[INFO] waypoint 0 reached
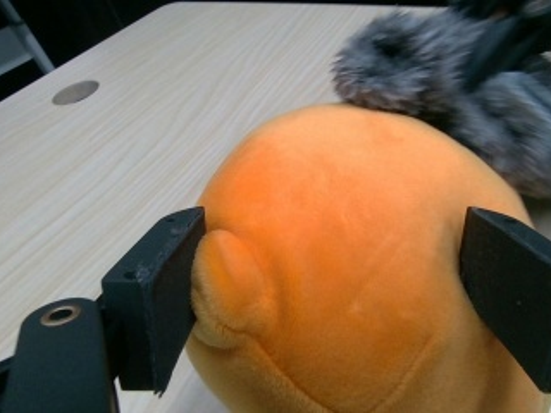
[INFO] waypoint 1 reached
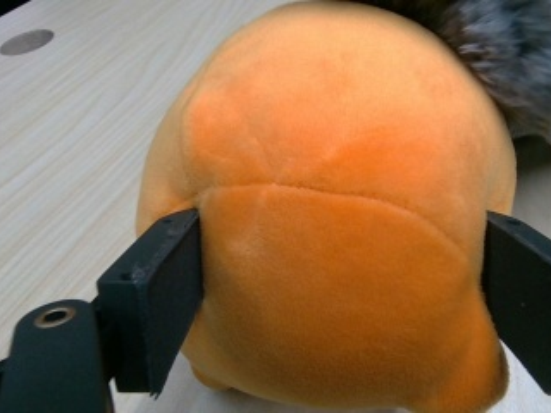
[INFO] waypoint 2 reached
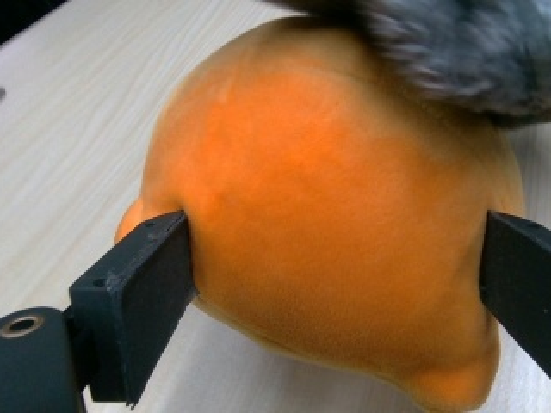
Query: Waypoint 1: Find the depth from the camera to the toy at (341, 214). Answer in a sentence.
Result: Looking through the camera, the toy at (341, 214) is about 2.8 inches away.
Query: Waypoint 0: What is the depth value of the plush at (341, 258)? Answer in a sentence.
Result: In camera coordinates, the plush at (341, 258) has a depth of 3.3 inches.
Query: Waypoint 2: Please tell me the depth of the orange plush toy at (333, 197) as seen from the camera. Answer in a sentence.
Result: The depth of the orange plush toy at (333, 197) is 3.1 inches.
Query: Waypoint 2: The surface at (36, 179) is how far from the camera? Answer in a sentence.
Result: The camera sees the surface at (36, 179) at a depth of 11.0 inches.
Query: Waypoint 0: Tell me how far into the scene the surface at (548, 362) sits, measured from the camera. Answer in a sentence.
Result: The z-distance from the camera to the surface at (548, 362) is 2.6 inches.
